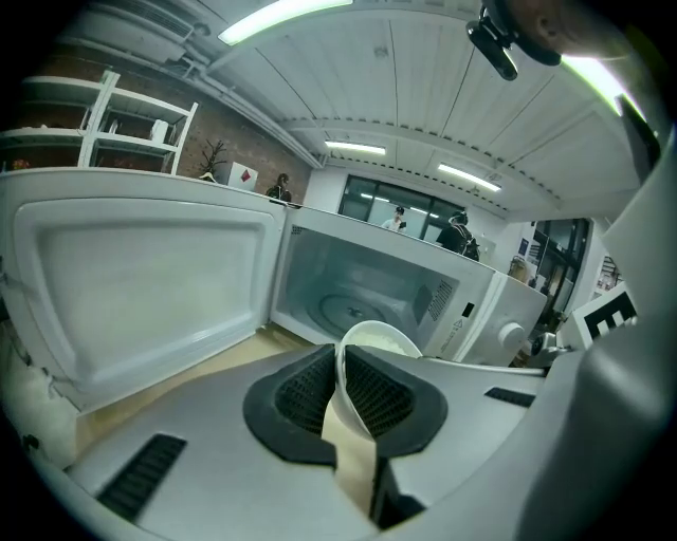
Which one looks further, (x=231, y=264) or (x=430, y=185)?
(x=430, y=185)

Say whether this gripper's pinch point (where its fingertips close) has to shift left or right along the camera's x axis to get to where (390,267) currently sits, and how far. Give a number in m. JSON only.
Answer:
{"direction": "right", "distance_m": 0.156}

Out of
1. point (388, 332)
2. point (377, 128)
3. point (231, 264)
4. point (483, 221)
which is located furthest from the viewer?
point (483, 221)

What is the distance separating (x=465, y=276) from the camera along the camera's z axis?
19.0 cm

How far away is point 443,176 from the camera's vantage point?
124.11 inches

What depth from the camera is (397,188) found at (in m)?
4.156

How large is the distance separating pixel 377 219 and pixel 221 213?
476.0cm

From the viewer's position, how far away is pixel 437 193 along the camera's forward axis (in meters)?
3.735

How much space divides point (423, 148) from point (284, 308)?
3.618 meters

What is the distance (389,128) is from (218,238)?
10.381 feet

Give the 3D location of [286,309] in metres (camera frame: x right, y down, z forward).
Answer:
(-0.108, 0.084, 0.319)

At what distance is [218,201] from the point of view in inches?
5.79

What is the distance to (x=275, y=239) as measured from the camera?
0.252 meters

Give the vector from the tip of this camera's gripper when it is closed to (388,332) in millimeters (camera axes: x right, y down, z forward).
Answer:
(39, 6, 30)

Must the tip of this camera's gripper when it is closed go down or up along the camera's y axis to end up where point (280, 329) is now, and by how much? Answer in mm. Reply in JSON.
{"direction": "down", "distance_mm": 79}

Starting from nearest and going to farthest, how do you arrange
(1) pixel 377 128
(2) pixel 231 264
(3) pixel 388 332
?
(3) pixel 388 332 < (2) pixel 231 264 < (1) pixel 377 128

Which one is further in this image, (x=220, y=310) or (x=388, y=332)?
(x=220, y=310)

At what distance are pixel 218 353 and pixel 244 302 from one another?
10.2 cm

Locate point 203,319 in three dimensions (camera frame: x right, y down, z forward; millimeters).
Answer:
(-188, 71, 180)

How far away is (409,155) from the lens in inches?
113.30

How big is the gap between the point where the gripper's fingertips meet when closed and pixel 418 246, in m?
0.165

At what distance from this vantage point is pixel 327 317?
339 mm

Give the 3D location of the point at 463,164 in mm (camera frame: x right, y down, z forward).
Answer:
(2412, -2012, 2275)

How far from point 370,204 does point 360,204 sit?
312 millimetres

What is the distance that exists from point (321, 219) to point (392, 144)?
11.932ft

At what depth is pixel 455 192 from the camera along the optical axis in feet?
11.439

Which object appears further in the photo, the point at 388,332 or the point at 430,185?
the point at 430,185
